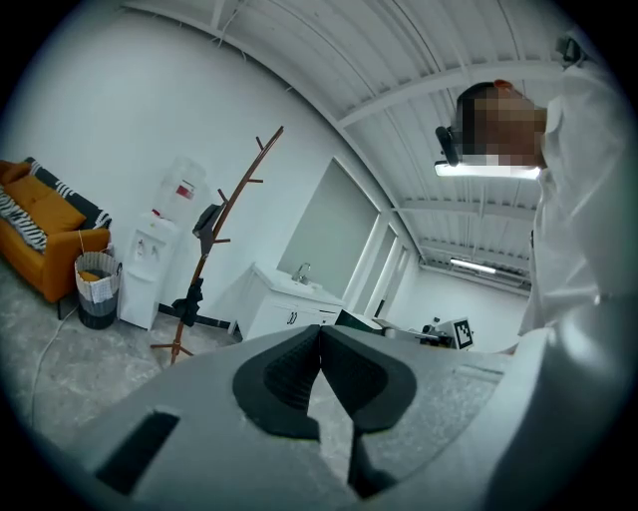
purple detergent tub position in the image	not in this picture
the spot at (394, 264) compared to the spot at (393, 208), nearer	the spot at (393, 208)
